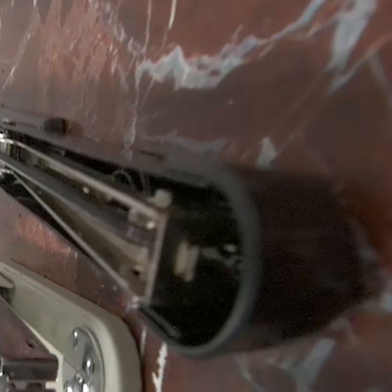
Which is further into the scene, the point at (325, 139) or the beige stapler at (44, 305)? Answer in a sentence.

The farther one is the beige stapler at (44, 305).

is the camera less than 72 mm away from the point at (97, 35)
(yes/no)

No.

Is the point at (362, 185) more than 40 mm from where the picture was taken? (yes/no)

Yes.

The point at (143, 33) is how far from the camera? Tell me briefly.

138 mm from the camera.

